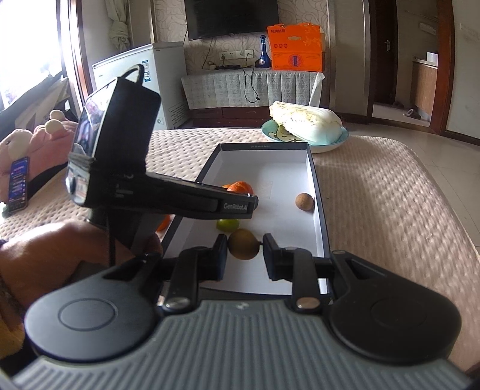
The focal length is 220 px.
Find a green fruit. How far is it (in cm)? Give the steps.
Location: (224, 225)
Endpoints: (216, 226), (239, 225)
Size in pixels = sqrt((239 - 216)^2 + (226 - 225)^2) = 23 px
True size: about 2.8 cm
Depth = focal length * true size / size in pixels = 220 * 2.8 / 23 = 26.8 cm
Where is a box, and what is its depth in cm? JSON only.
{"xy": [295, 45], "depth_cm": 137.9}
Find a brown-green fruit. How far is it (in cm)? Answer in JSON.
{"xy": [244, 247], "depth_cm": 12.8}
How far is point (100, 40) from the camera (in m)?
1.70
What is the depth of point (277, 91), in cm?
162.4
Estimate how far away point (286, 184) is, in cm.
35.8
